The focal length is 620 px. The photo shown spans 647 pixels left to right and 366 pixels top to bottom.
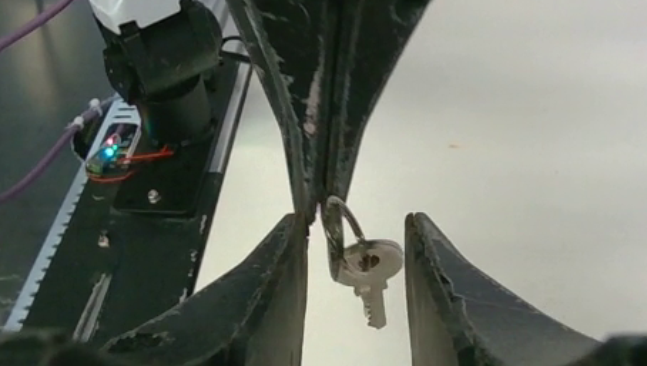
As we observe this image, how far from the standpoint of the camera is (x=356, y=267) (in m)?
0.168

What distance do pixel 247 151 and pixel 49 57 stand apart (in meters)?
0.270

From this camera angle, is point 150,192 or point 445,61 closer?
point 150,192

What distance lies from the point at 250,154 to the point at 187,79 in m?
0.098

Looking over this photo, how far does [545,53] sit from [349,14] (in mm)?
555

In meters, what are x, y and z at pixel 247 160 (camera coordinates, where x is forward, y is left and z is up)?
(0.562, 0.068, 0.021)

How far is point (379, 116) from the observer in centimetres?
58.6

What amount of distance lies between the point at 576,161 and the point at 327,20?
458 mm

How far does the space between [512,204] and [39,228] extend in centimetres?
39.3

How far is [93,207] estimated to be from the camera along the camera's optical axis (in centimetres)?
53.3

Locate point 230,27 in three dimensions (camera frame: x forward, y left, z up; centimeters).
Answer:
(67.8, 10.2, 17.1)

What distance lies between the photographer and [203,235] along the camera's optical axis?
51.1 centimetres

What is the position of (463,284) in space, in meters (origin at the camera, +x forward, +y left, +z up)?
(0.097, -0.022, -0.016)

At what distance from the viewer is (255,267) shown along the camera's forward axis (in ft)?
0.352

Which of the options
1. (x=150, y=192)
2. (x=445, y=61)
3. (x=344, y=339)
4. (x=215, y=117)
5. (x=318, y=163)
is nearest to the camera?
(x=318, y=163)

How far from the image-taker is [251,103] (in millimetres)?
611

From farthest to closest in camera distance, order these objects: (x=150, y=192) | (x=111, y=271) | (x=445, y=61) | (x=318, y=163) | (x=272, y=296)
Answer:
(x=445, y=61) → (x=150, y=192) → (x=111, y=271) → (x=318, y=163) → (x=272, y=296)

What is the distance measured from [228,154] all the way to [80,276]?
0.163 m

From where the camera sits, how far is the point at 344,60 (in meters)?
0.142

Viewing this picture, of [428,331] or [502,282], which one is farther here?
[502,282]

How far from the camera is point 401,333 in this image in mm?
444

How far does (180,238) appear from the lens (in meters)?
0.509

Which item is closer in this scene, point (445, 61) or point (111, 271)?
point (111, 271)
